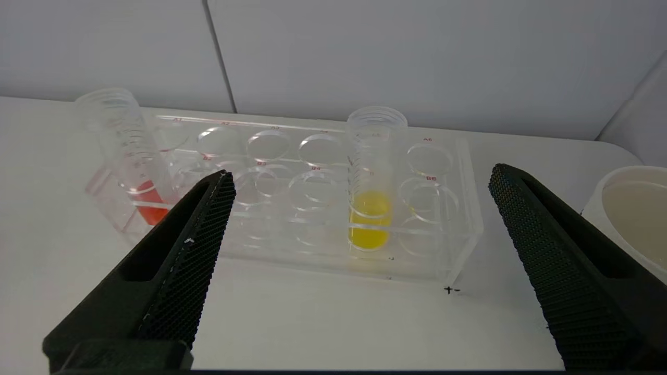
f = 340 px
which farther the red tube at 133,156 or pixel 483,169	Pixel 483,169
camera range to pixel 592,113	341mm
pixel 232,105 depth	379mm
